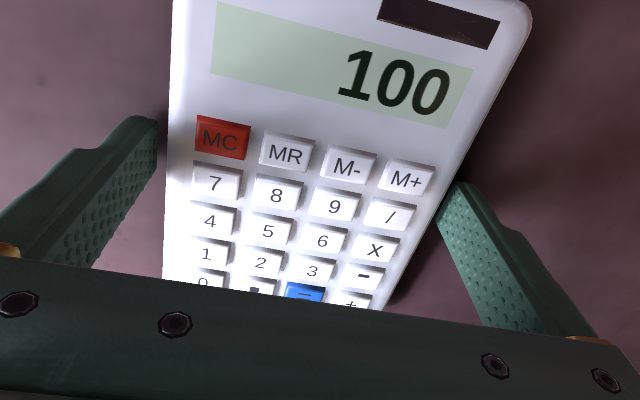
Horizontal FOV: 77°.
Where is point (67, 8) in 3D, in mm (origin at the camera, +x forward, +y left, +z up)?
(124, 78, 59)

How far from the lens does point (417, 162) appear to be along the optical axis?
138mm

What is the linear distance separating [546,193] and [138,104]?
16.4 cm

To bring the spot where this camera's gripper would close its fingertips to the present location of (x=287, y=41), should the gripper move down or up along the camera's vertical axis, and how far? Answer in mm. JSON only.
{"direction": "up", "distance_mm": 35}

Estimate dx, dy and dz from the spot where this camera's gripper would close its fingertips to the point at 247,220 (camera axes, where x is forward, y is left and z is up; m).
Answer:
(-0.001, 0.023, -0.018)

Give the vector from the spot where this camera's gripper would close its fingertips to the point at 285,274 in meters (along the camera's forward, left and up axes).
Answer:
(0.016, 0.010, -0.041)

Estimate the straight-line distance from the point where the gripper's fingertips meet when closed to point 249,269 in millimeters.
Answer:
47

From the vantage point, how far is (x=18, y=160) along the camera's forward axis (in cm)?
15.1

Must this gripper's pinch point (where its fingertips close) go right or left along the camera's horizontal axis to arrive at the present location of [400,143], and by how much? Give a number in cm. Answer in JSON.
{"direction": "right", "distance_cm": 3.1}

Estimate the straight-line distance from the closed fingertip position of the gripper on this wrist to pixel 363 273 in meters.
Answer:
0.048

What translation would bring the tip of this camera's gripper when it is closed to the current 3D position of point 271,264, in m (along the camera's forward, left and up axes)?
(0.009, 0.015, -0.036)

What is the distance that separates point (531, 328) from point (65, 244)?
11.1 centimetres

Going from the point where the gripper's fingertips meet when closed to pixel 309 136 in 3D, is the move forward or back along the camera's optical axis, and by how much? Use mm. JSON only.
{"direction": "back", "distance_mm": 21}

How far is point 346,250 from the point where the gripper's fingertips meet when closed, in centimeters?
3.5

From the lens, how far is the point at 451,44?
0.115 meters

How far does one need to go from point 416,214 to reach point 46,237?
116mm

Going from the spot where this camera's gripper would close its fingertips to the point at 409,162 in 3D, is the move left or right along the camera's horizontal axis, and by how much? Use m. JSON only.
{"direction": "right", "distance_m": 0.035}

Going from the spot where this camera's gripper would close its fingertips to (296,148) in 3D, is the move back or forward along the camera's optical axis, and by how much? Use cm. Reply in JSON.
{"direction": "back", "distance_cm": 2.1}

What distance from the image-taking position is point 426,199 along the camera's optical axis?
5.80 inches

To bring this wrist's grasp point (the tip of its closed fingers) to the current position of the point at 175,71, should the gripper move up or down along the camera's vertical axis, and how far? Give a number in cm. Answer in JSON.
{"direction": "up", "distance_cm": 2.8}
